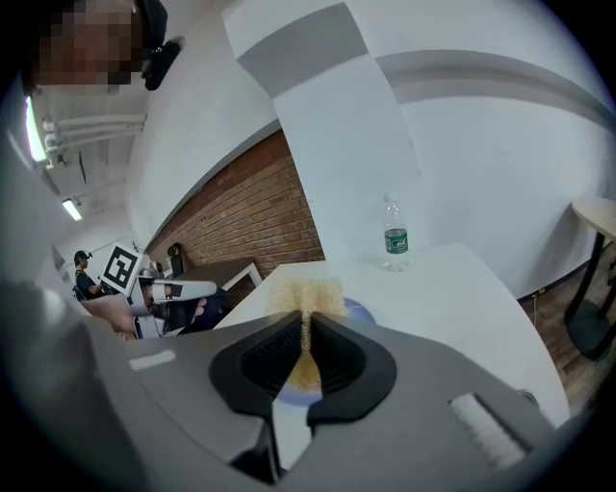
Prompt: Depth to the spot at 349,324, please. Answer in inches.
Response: 3.2 inches

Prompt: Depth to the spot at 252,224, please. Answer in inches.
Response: 37.4 inches

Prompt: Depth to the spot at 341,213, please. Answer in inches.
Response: 20.6 inches

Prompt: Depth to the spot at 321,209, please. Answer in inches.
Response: 21.5 inches

